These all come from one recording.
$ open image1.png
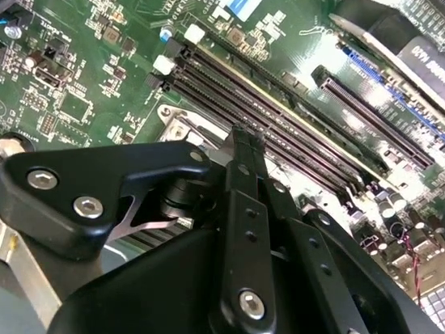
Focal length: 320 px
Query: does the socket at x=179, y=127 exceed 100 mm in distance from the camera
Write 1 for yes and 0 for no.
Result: 1
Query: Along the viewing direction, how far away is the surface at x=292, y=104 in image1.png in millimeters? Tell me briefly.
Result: About 160 mm from the camera.
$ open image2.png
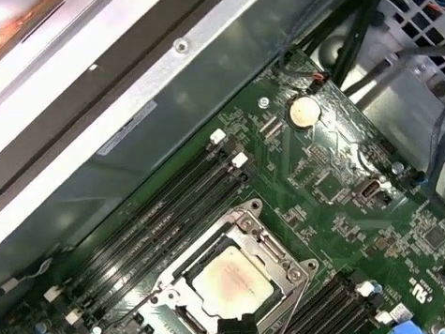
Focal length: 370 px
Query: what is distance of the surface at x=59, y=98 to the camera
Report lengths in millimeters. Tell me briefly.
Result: It's roughly 103 mm from the lens.
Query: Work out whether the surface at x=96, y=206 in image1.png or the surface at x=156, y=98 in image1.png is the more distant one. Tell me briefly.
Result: That's the surface at x=156, y=98 in image1.png.
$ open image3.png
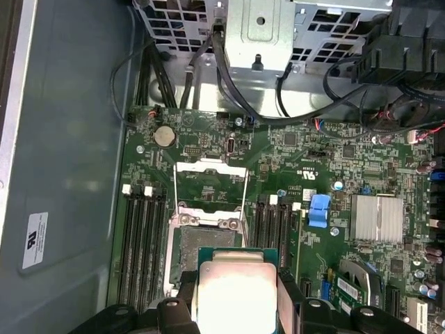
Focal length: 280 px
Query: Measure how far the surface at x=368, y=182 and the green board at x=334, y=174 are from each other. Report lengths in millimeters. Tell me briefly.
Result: It's about 35 mm.
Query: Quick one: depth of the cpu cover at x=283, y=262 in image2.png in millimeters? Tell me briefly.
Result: I'd estimate 247 mm.
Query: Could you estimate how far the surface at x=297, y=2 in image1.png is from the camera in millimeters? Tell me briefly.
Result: 155 mm or so.
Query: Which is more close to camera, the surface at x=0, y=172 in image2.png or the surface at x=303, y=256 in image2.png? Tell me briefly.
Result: The surface at x=0, y=172 in image2.png sits closer.
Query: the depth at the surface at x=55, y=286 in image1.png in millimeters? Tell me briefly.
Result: Roughly 64 mm.
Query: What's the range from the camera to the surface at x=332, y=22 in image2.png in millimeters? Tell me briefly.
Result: I'd estimate 274 mm.
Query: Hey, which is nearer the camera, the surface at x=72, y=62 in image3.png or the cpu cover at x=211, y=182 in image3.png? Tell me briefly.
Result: The surface at x=72, y=62 in image3.png is nearer the lens.
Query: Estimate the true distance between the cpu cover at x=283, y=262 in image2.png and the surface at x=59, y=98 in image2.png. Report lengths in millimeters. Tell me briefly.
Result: Somewhere around 187 mm.
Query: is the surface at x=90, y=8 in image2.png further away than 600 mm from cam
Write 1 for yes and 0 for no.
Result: 0
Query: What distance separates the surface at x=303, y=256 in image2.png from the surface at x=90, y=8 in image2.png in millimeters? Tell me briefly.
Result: About 240 mm apart.
